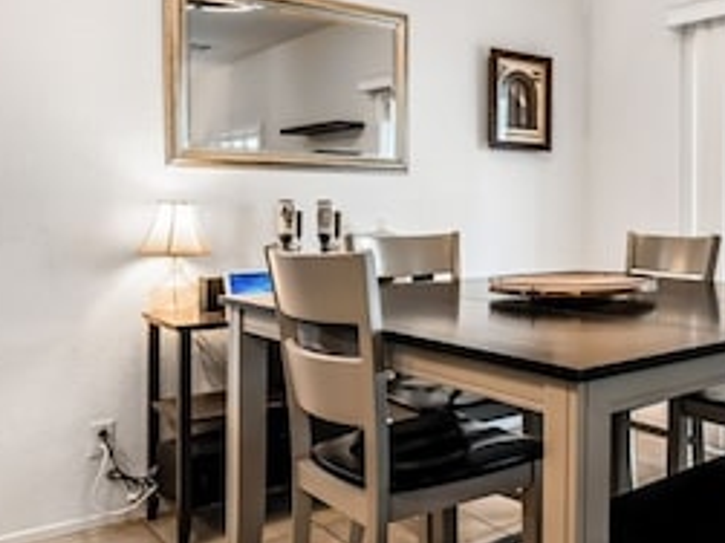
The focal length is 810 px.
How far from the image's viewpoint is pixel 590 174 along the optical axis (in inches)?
176

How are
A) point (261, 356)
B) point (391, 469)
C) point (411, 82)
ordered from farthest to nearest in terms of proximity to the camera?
point (411, 82)
point (261, 356)
point (391, 469)

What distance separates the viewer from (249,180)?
3.54 metres

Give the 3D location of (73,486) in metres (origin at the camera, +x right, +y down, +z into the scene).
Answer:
(-0.97, 0.76, 3.32)

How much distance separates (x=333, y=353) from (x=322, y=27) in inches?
86.1

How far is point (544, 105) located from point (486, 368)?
3075 millimetres

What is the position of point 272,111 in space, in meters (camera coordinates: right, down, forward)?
(-0.33, -0.67, 3.56)

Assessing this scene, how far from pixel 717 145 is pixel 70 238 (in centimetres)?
281

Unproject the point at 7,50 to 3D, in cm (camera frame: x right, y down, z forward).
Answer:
(-114, -76, 314)

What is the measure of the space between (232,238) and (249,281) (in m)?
0.32

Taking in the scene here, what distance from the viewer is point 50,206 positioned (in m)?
3.23

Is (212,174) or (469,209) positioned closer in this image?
(212,174)

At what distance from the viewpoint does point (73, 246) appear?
3272 mm

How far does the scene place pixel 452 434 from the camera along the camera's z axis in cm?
195

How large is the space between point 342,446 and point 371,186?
2.02 meters

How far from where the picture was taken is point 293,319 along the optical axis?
1.87 metres

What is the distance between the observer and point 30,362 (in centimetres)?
324

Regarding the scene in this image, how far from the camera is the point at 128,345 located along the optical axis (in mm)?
3376

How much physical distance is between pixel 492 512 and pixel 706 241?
1343mm

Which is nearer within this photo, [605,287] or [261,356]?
[605,287]

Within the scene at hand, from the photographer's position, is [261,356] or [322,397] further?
[261,356]

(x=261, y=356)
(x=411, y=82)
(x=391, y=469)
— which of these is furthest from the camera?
(x=411, y=82)

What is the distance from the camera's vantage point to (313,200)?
3674 millimetres
